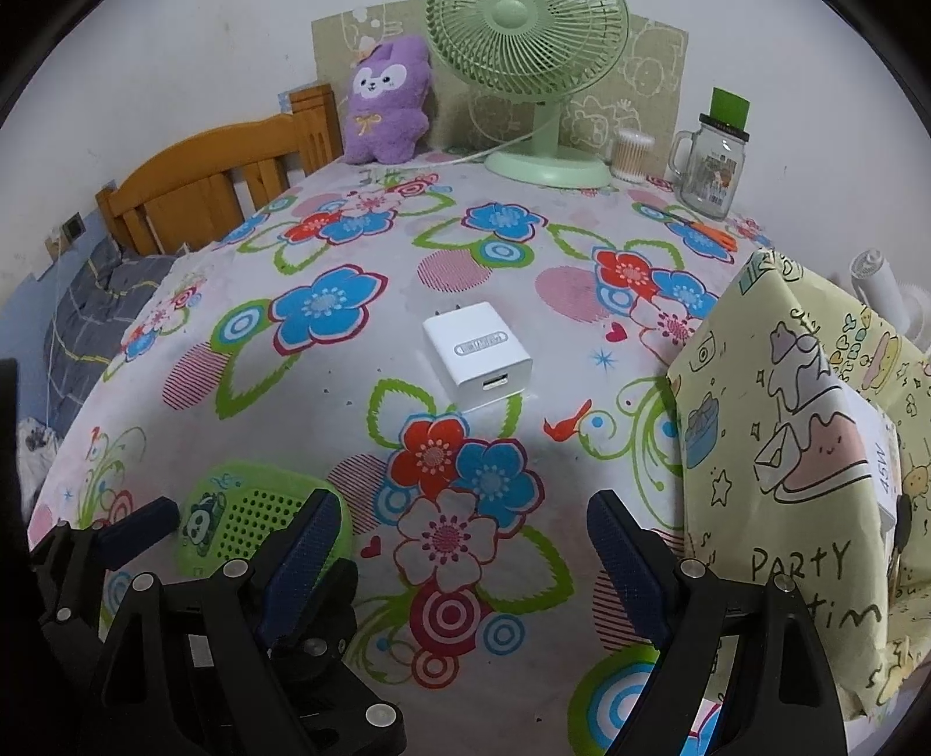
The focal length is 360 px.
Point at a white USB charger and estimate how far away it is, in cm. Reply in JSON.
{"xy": [476, 356], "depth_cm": 16.3}
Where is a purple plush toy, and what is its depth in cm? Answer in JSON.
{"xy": [384, 100], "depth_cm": 36.3}
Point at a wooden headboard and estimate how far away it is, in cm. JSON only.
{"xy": [215, 179], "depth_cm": 54.4}
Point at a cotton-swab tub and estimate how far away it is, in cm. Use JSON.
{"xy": [632, 155], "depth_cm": 37.4}
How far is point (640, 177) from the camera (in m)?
0.399
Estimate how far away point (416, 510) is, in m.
0.144
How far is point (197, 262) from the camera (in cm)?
29.7
